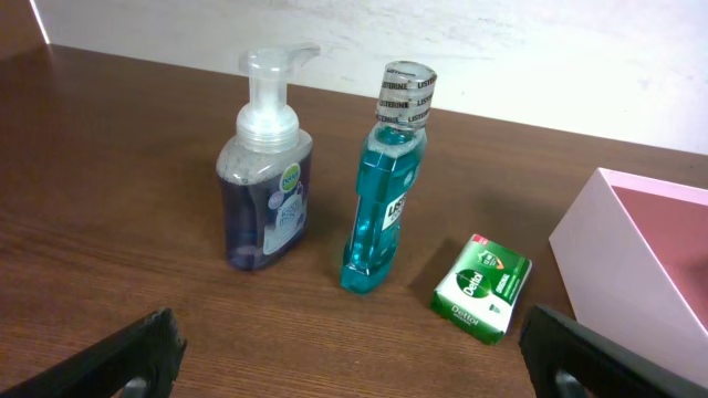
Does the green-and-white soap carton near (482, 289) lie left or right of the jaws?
Right.
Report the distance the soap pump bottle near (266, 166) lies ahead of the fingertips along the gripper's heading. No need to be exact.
15 cm.
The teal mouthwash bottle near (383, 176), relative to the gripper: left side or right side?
Right.
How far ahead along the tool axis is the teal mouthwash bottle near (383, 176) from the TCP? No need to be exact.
13 cm.
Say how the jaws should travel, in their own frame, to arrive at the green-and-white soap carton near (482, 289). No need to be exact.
Right by 10 cm, down by 11 cm and forward by 15 cm.
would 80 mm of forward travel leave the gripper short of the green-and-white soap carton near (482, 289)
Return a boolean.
True
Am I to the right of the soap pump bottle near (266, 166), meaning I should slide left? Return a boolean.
True
